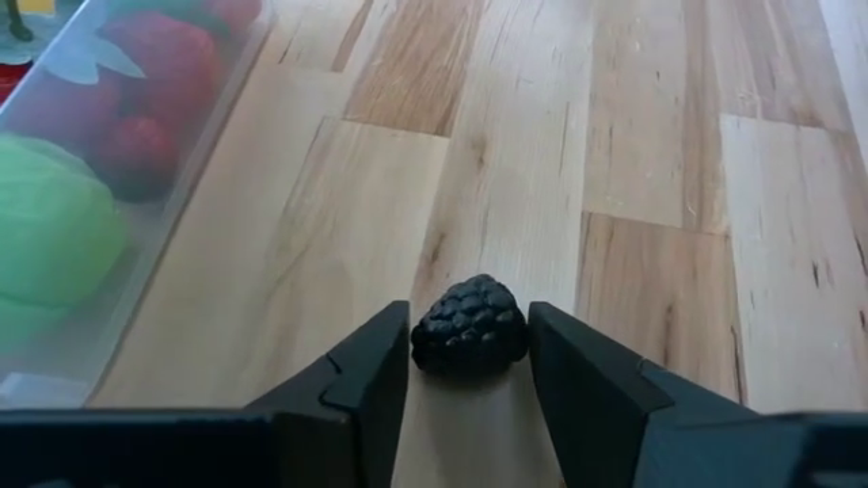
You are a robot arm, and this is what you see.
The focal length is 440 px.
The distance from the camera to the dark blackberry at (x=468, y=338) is 10 cm.
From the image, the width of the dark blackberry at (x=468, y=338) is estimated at 3 cm.
